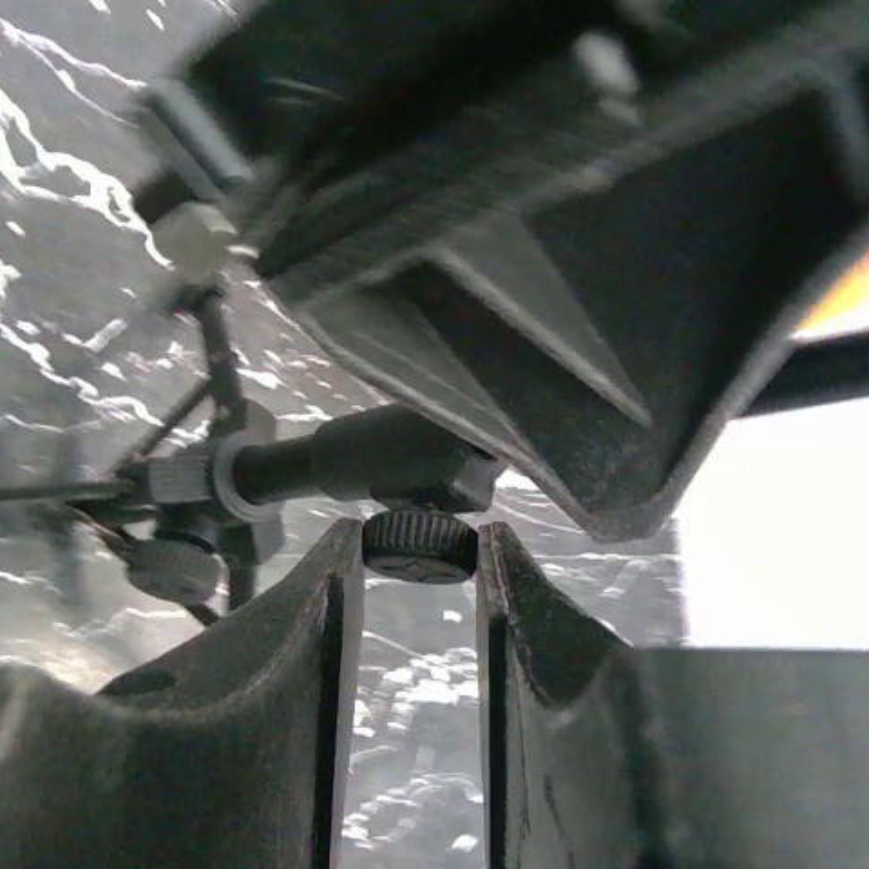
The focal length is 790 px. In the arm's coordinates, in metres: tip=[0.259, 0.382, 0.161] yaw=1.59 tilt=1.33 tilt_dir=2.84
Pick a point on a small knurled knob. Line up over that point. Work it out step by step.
Small knurled knob: pixel (422, 540)
Where the gripper would land: (419, 535)
Gap right in the image ~ -0.010 m
Gap up in the image ~ -0.003 m
Image right, in the arm's axes = (cos(yaw), sin(yaw)) = (cos(1.59), sin(1.59)) = (-0.019, 1.000)
Image up, in the arm's axes = (-sin(yaw), cos(yaw)) = (-1.000, -0.019)
Move = gap right * image right + gap up * image up = -0.010 * (-0.019, 1.000) + (-0.003) * (-1.000, -0.019) = (0.003, -0.010) m
New position = tip + move = (0.259, 0.382) + (0.003, -0.010) = (0.262, 0.372) m
Distance to move = sqrt(0.003**2 + (-0.010)**2) = 0.010 m
Already lined up (within 0.02 m)? 0.010 < 0.02, so yes
